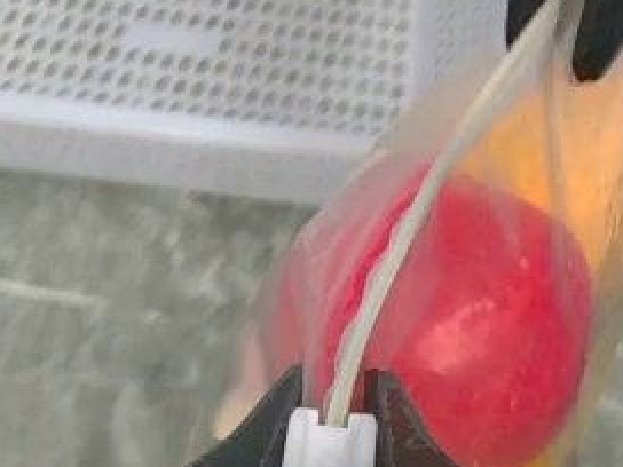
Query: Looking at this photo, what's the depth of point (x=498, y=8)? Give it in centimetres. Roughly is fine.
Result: ~41cm.
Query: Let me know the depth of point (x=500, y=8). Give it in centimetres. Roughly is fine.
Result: ~41cm.
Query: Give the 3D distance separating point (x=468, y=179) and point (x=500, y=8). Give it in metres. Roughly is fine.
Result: ~0.23m.
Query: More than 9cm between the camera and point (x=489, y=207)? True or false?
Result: True.
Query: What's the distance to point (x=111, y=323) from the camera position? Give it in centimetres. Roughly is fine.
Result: ~42cm.
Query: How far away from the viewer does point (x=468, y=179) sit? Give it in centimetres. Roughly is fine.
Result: ~20cm.
